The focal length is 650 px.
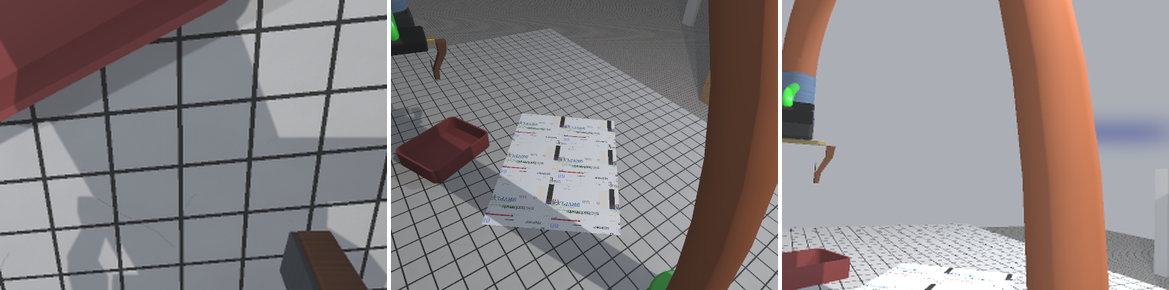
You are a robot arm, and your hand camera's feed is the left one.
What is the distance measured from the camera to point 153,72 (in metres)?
0.258

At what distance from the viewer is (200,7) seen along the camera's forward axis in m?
0.215

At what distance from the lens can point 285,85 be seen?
0.271m

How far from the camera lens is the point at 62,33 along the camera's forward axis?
239 millimetres
